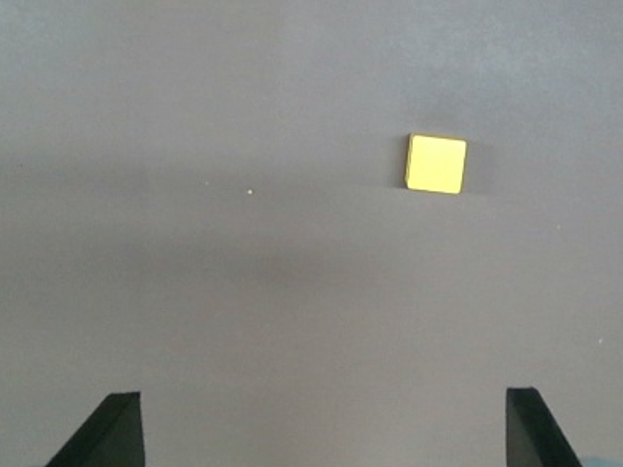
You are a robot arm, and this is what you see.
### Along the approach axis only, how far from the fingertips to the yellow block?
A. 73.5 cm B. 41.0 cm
B

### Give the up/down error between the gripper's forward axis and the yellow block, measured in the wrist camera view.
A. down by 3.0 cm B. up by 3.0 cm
B

